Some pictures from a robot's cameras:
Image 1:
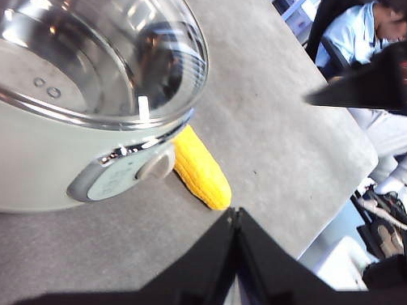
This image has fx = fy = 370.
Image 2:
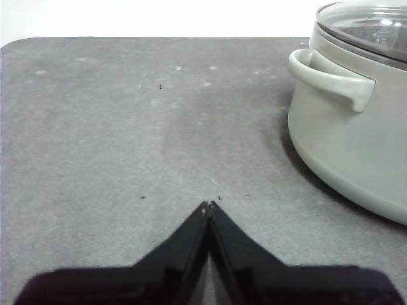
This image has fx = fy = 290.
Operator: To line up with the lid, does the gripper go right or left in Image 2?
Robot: Right
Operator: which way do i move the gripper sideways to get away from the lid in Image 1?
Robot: Right
